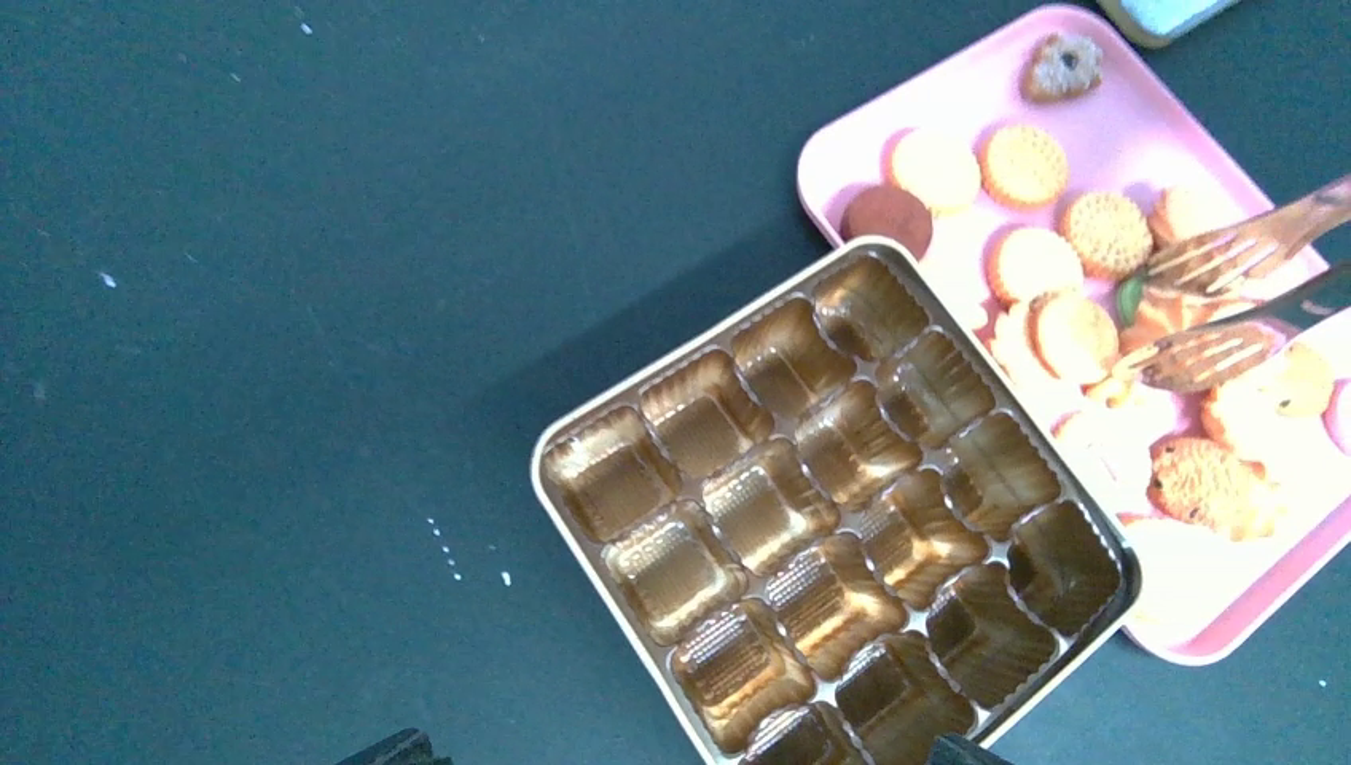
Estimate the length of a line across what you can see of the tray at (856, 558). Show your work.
True size ≈ 18.0 cm
Edges: (645, 663), (1029, 418)
Size in pixels = √((1029 − 645)² + (663 − 418)²) = 456 px
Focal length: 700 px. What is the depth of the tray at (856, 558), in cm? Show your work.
Distance = focal length × true size / size in pixels = 700 × 18.0 / 456 = 27.6 cm
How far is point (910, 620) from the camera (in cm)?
25.9
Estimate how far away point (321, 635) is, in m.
0.282
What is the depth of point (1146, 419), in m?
0.339
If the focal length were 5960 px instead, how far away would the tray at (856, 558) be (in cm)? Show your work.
Distance = focal length × true size / size in pixels = 5960 × 18.0 / 456 = 235.3 cm
